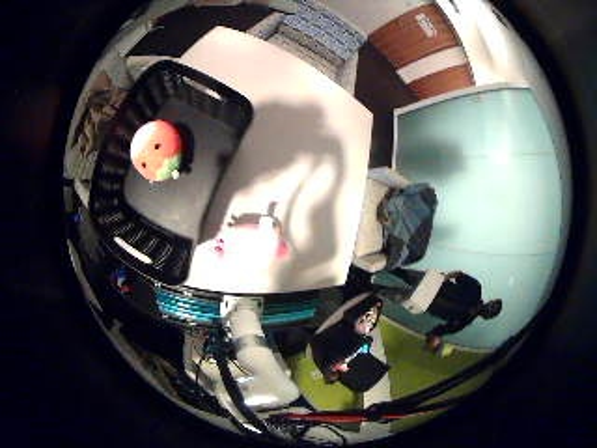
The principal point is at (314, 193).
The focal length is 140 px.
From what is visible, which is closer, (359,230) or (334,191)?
(334,191)

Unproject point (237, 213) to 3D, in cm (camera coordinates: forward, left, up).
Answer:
(31.9, 19.4, -6.0)

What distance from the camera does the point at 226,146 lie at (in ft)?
0.98

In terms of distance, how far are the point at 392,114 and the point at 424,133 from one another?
3.021ft

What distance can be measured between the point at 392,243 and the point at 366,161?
913 mm

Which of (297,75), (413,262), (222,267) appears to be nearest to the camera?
(222,267)

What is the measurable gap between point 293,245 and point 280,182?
7.51 inches

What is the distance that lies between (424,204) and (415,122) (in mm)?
1767

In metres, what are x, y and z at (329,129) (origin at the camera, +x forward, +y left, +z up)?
(0.479, -0.049, 0.216)

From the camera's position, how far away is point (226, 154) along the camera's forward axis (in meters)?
0.30

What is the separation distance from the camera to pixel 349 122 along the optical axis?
1.767 ft

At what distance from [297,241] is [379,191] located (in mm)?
986

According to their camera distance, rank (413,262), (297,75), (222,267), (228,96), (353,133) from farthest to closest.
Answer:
(413,262)
(353,133)
(297,75)
(222,267)
(228,96)

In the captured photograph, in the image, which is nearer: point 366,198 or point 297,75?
point 297,75

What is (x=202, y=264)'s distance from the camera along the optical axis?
25.9 centimetres

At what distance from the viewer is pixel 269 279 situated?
351 millimetres

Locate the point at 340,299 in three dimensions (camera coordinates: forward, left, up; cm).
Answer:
(145.6, -31.3, -138.0)

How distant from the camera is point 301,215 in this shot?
1.356ft

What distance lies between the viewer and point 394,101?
2662 mm

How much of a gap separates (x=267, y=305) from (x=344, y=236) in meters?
0.38

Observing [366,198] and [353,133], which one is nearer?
[353,133]

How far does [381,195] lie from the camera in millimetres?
1176

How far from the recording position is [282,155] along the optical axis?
38.6 cm
